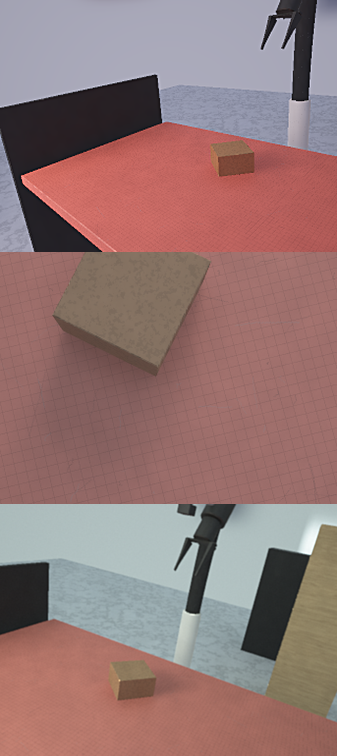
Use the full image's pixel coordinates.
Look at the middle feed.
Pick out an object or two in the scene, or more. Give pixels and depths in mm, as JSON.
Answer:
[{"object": "box", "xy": [131, 293], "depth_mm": 385}]

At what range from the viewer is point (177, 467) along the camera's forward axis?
0.42m

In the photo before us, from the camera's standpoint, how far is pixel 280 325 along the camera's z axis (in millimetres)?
446

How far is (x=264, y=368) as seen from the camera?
44.1 cm

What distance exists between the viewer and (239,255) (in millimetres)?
452

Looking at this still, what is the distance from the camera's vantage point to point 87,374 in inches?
16.97

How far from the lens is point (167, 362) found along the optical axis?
17.18 inches
